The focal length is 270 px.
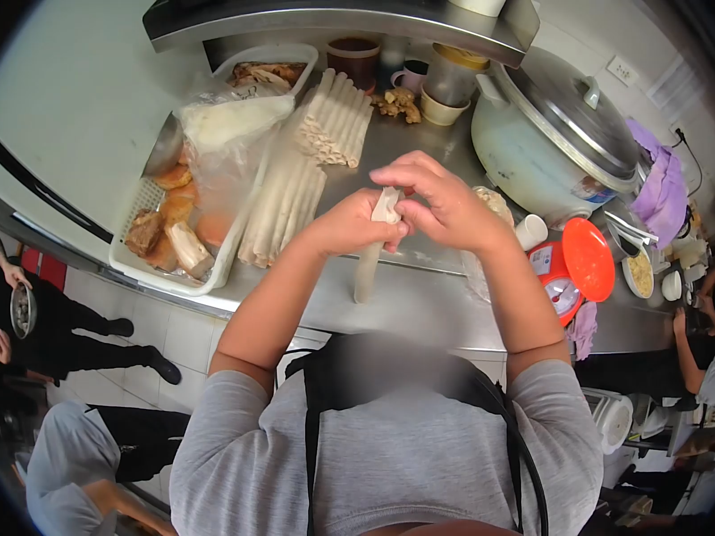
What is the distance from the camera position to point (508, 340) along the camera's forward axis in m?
0.307

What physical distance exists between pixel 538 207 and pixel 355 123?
0.462 meters

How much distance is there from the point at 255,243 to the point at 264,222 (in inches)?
1.60

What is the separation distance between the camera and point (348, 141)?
55.3 centimetres

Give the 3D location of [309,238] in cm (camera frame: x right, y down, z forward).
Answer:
(-4.7, -2.9, 26.7)

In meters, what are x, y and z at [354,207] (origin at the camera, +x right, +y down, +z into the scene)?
(-0.003, -0.058, 0.262)

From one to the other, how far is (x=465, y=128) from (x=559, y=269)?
430 mm

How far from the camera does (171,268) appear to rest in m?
0.457

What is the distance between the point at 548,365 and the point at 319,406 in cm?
24.4

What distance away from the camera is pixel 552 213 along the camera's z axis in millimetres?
492

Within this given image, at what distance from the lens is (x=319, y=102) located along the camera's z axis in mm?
477

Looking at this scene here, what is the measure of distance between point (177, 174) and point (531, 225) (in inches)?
29.30

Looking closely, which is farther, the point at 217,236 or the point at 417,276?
the point at 417,276

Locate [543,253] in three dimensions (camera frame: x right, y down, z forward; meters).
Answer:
(0.388, -0.029, 0.478)

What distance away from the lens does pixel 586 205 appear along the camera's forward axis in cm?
42.7

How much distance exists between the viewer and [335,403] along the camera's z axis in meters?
0.203

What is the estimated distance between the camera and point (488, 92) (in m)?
0.403

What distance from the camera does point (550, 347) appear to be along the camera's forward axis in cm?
28.2

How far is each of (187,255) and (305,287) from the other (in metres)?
0.273
